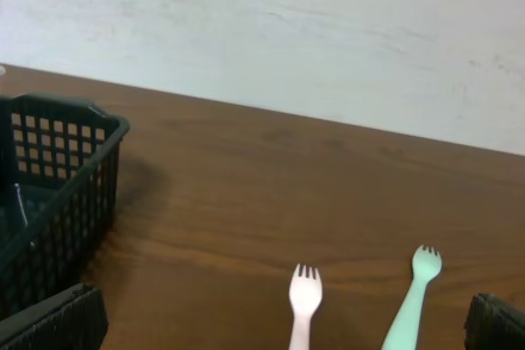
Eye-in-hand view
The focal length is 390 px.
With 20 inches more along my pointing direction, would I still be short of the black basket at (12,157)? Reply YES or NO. NO
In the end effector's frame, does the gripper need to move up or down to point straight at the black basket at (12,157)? The gripper should go down.
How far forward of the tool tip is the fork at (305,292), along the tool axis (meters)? About 0.170 meters along the axis.
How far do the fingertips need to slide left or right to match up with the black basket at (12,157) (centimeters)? 24.3 centimeters left.
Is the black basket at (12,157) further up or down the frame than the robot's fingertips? In the frame, the black basket at (12,157) appears further up.
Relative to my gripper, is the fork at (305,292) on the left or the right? Right, judging by the image.
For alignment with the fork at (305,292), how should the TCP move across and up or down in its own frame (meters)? The gripper should go 0.017 meters right and 0.139 meters down.
